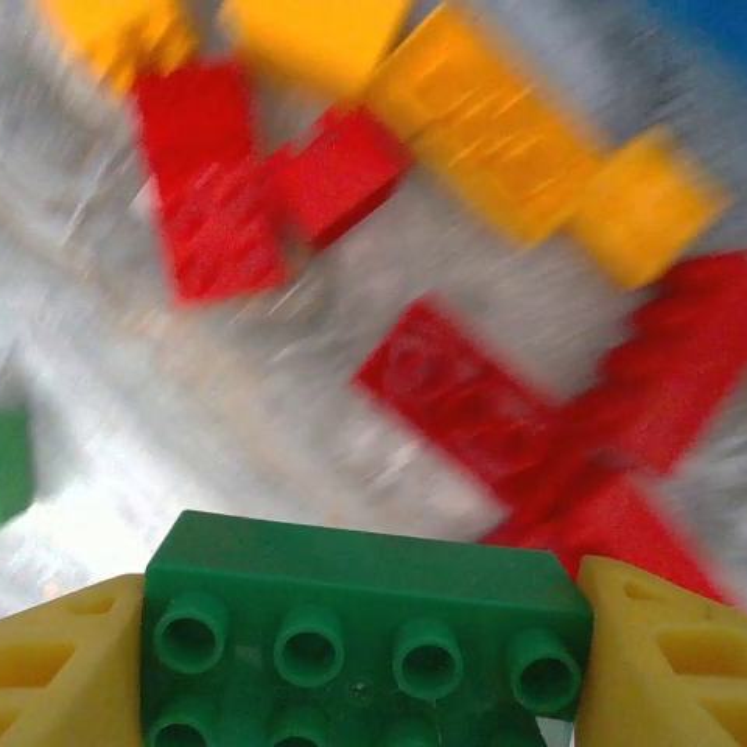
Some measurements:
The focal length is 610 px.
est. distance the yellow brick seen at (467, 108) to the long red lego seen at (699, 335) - 86 mm
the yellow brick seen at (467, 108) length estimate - 64 mm
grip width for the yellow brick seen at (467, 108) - 35 mm
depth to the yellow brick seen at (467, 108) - 163 mm
